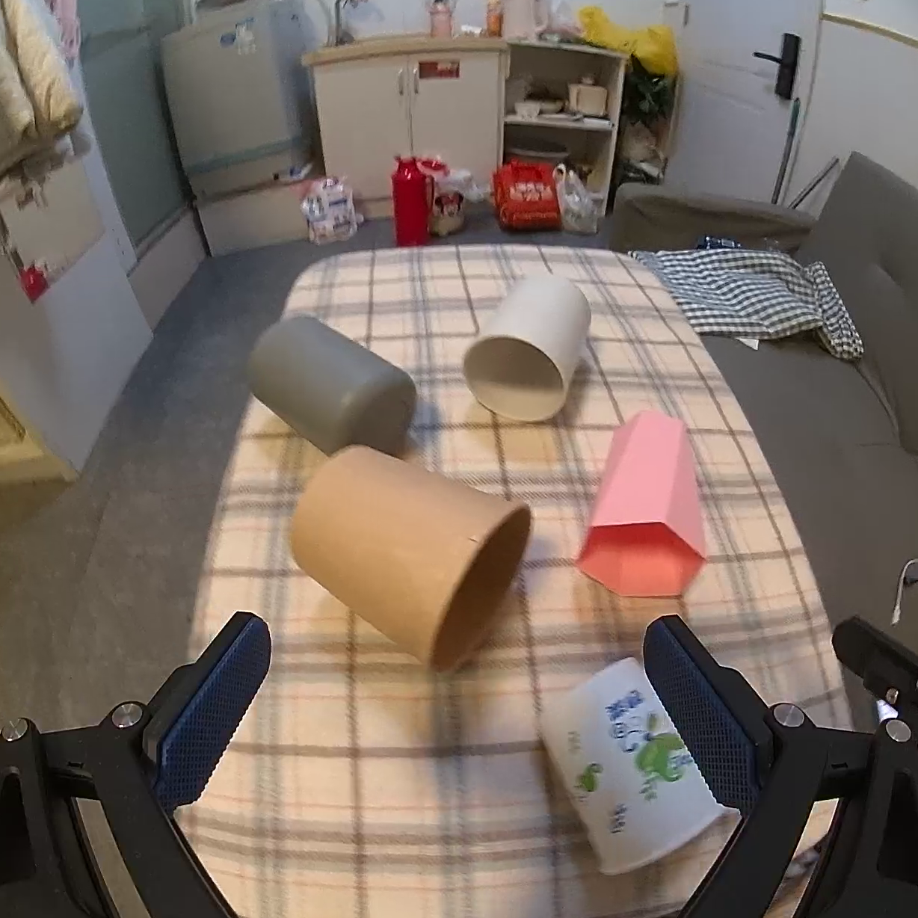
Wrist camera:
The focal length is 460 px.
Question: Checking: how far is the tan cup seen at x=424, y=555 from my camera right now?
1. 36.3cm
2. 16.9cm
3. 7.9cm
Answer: 2

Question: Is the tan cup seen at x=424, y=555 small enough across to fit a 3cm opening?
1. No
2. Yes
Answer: 1

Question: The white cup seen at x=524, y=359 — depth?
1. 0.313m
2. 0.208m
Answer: 1

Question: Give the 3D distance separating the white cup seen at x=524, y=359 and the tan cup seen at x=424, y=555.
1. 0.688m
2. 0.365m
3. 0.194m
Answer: 3

